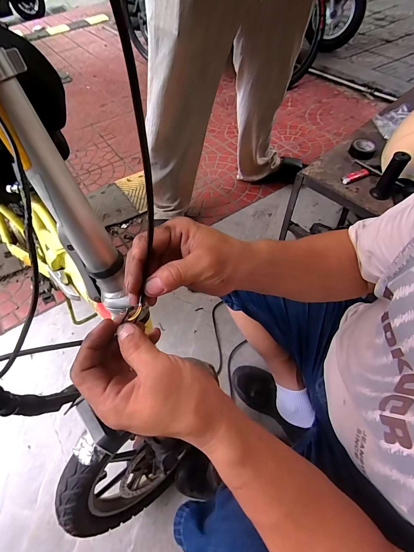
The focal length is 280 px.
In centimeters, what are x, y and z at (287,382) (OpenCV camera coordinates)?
(18.9, 25.0, 65.6)

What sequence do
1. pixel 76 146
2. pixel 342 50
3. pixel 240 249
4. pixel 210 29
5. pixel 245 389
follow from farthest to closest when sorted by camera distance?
pixel 342 50
pixel 76 146
pixel 245 389
pixel 210 29
pixel 240 249

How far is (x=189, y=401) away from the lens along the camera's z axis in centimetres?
22.0

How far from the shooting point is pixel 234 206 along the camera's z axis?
3.951ft

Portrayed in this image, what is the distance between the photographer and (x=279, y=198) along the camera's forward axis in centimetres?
121.3

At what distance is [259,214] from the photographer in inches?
46.35

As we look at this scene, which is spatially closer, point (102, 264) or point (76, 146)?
point (102, 264)

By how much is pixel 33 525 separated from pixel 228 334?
26.67 inches

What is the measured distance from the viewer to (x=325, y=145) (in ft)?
4.81

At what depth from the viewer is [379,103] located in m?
1.68

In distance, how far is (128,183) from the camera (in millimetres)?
1316

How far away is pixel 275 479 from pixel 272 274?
0.20 meters

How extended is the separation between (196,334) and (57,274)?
0.48 metres

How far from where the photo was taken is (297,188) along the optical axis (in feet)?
2.63

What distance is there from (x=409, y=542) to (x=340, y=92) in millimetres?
2237

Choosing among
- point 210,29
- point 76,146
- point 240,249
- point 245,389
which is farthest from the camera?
point 76,146

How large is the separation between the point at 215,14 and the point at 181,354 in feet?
2.82

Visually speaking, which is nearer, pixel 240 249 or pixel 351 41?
pixel 240 249

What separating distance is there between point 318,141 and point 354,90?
702mm

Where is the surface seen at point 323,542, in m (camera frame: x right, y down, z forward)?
(0.096, 0.220, 0.230)

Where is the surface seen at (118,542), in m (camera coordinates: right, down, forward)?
(-0.206, 0.619, 0.646)

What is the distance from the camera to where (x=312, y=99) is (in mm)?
1807

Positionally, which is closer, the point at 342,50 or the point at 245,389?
the point at 245,389
